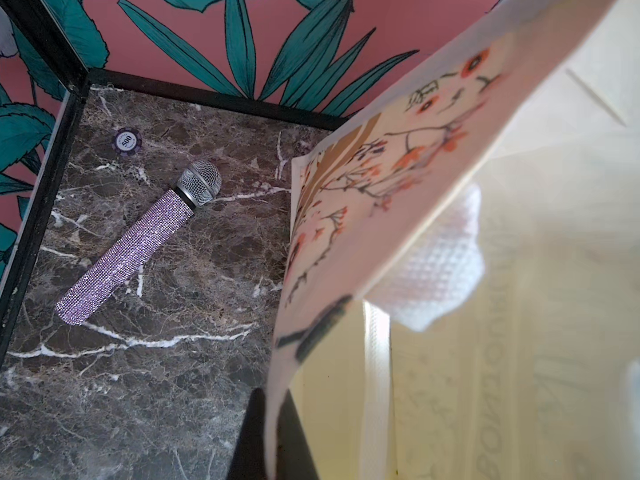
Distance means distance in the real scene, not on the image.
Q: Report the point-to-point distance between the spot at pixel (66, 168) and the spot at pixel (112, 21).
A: ~18.7 centimeters
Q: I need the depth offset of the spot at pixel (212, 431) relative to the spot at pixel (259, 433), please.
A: ~26.7 centimeters
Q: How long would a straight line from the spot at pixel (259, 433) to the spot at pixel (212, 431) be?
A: ~33.5 centimeters
